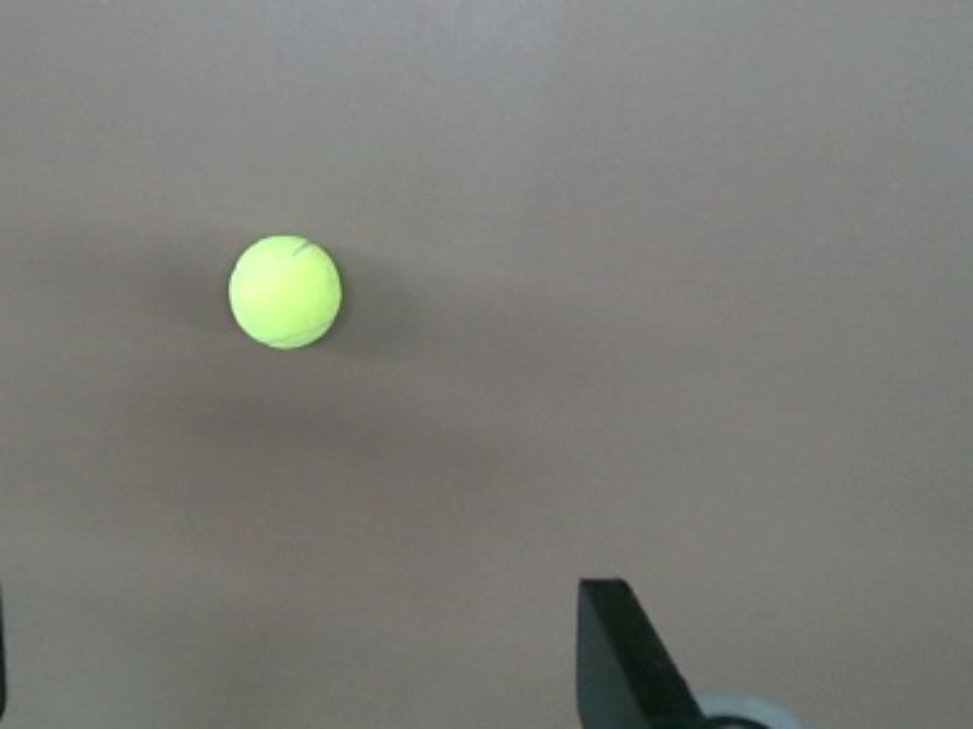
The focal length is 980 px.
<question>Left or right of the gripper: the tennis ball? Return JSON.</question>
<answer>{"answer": "left"}</answer>
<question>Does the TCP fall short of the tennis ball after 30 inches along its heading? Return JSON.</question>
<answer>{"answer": false}</answer>
